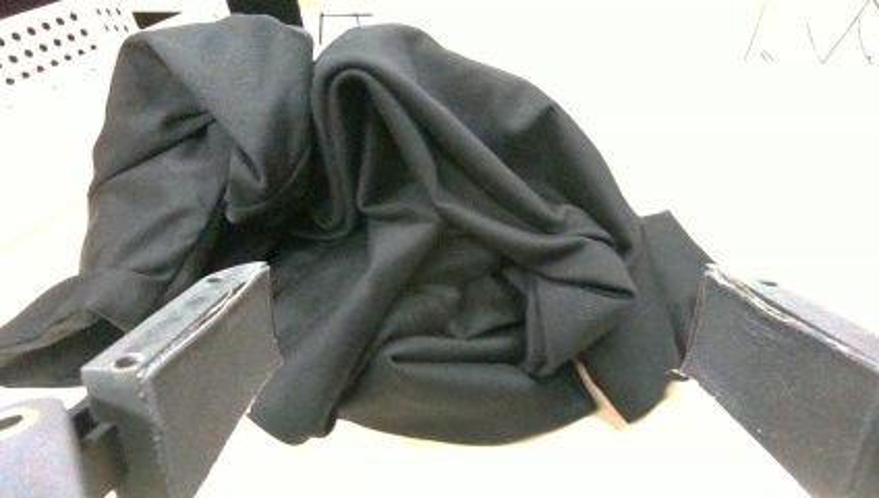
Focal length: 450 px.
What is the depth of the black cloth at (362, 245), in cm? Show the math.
Real size ≈ 14.9 cm
Endpoints: (326, 431), (406, 28)
Apparent size = √((406 − 326)² + (431 − 28)²) = 411 px
Depth = focal length × real size / apparent size = 450 × 14.9 / 411 = 16.3 cm
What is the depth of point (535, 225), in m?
0.17
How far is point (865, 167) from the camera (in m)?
0.27
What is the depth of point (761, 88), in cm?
35.2
